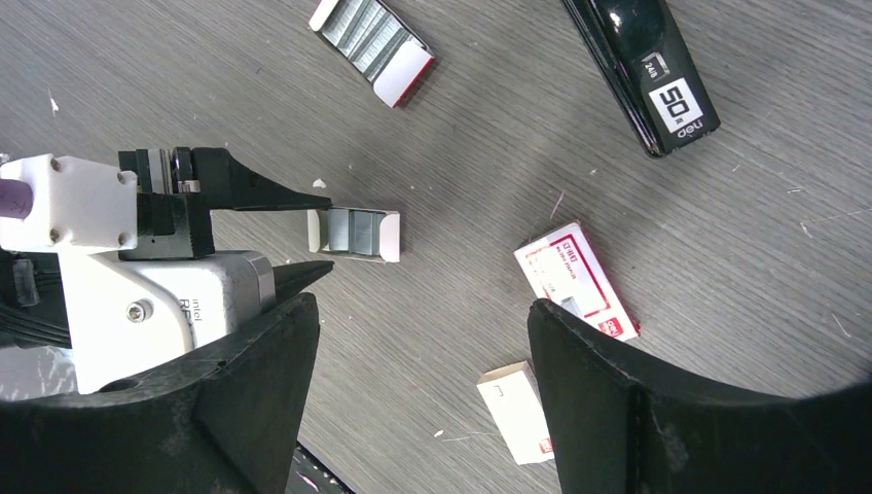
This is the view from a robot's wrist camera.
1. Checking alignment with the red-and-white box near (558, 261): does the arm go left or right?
Right
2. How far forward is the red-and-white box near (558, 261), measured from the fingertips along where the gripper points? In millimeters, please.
60mm
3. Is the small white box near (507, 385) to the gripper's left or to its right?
Right
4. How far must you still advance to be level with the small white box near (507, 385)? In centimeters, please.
2.2cm
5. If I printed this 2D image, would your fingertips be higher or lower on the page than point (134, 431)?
Higher
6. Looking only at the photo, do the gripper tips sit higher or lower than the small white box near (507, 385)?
Higher
